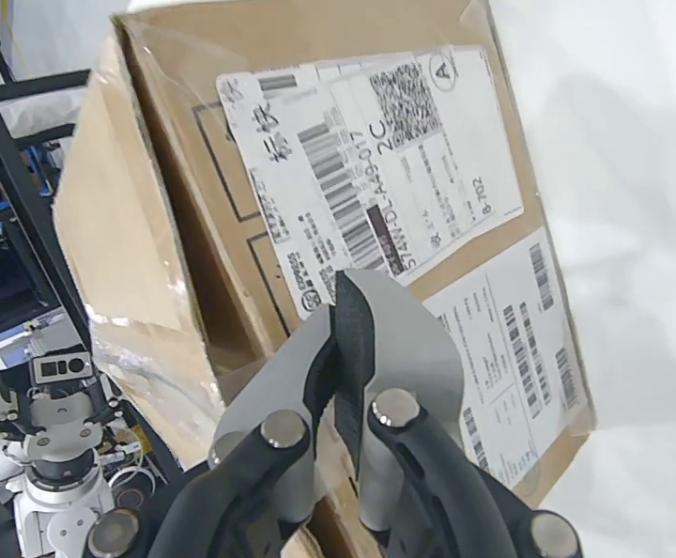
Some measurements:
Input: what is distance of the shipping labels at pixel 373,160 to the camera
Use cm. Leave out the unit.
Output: 16
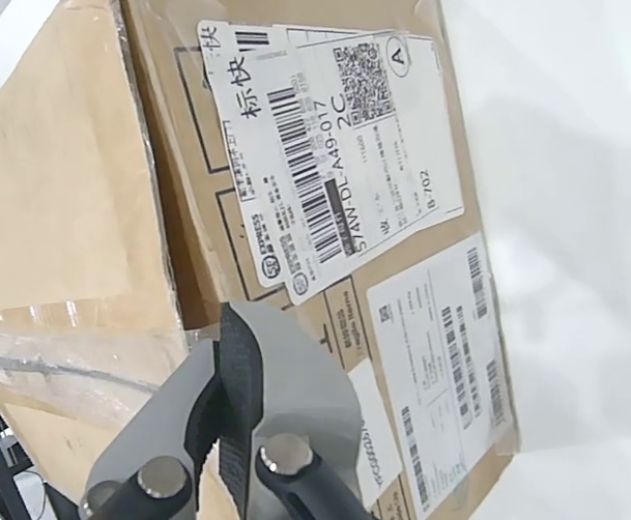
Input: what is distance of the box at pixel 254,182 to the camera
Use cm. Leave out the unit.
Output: 15
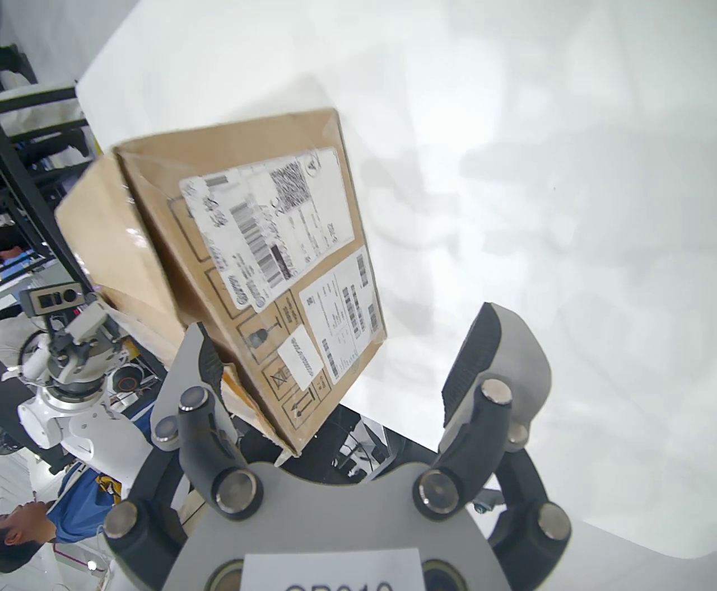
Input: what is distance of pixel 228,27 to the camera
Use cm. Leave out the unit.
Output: 22
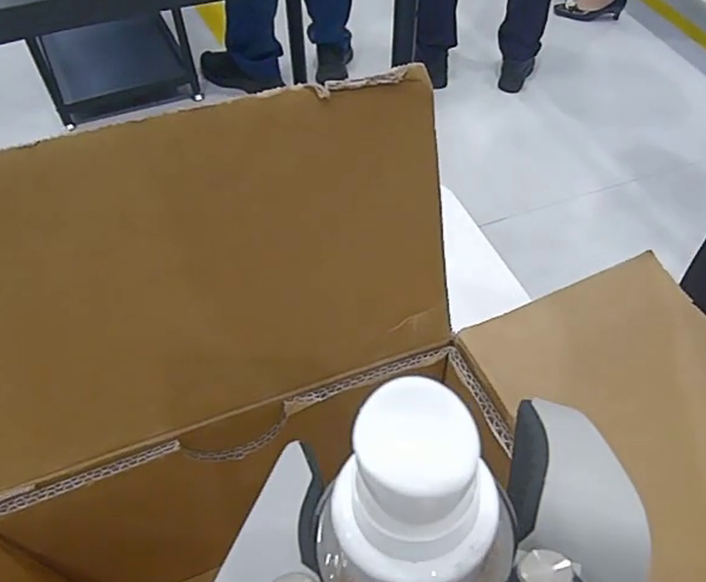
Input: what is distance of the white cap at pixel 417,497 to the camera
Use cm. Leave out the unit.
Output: 7
